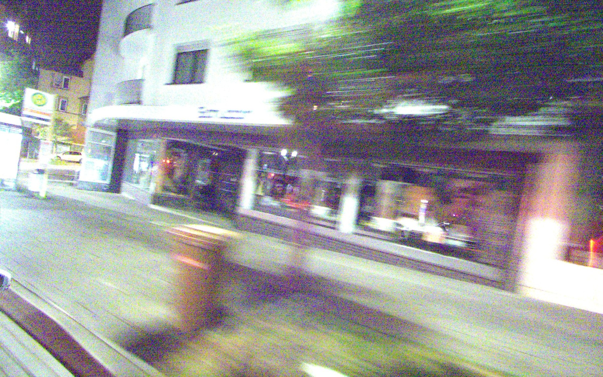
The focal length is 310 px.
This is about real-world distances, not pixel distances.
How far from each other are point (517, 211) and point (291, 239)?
521cm

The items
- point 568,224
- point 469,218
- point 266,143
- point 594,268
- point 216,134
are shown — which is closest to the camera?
point 594,268

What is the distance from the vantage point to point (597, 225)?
5831 mm

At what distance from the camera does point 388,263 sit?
7.13 metres

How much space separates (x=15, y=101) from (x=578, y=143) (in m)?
21.8

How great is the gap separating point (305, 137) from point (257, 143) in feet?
24.8

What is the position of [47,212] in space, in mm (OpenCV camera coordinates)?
(-6478, 392, 7873)

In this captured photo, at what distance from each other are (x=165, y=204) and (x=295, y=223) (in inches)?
254

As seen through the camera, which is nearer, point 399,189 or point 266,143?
point 399,189

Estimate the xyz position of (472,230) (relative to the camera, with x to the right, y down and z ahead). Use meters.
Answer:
(3.73, 0.71, 6.81)

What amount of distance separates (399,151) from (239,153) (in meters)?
11.6

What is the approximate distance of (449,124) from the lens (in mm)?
1839

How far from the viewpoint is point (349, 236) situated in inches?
303

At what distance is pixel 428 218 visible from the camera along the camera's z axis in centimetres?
705

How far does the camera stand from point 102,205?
10895 mm

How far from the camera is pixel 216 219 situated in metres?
10.9

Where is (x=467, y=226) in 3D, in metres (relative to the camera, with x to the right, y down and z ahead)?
(3.71, 0.64, 6.96)

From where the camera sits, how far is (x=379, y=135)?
1.60 metres

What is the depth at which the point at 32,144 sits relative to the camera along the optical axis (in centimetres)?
4147

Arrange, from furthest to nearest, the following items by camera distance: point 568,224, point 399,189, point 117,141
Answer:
point 117,141 → point 399,189 → point 568,224

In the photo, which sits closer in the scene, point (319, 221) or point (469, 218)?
point (469, 218)

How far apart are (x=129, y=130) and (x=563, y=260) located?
17548 millimetres
